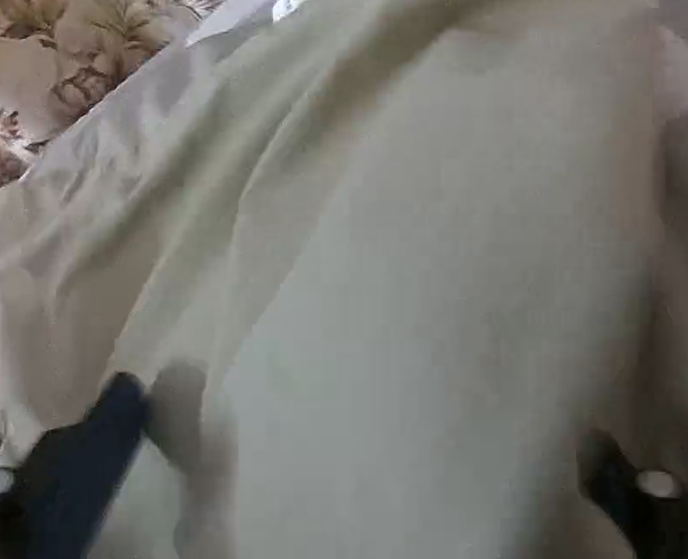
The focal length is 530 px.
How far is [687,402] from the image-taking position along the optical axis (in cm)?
9.7

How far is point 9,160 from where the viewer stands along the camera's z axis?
25.78 inches

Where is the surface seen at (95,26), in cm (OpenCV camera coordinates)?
(-29.7, -29.7, 52.6)

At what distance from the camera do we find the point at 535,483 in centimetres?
7.9

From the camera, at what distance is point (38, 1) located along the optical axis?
467 millimetres

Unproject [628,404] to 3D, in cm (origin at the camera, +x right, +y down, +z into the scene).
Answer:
(6.3, 2.9, 10.4)

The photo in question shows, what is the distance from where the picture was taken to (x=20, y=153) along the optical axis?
1.805 ft

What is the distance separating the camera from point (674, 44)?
14.0 centimetres

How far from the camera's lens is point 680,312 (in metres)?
0.11

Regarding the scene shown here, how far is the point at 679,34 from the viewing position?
140 millimetres

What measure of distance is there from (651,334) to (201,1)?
1.714 feet

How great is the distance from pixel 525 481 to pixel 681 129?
11.2 centimetres

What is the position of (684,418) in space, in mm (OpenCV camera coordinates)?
(75, 32, 96)

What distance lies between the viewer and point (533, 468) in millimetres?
80
